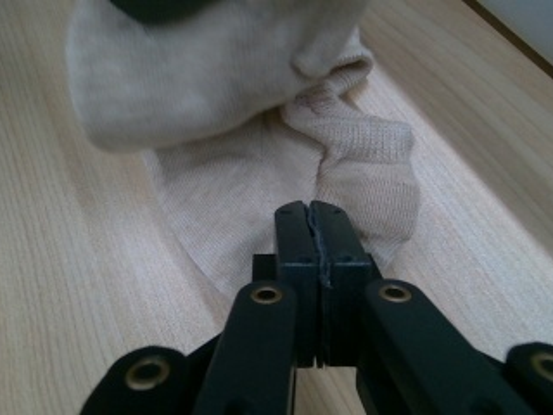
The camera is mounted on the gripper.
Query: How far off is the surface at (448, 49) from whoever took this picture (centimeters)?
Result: 13.9 cm
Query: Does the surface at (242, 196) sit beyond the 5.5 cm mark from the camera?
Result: Yes
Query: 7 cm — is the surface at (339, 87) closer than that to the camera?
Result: No
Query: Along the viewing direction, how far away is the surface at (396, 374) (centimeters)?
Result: 5.1 cm
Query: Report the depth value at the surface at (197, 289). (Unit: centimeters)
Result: 11.4 cm
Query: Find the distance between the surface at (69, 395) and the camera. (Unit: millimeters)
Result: 108 mm
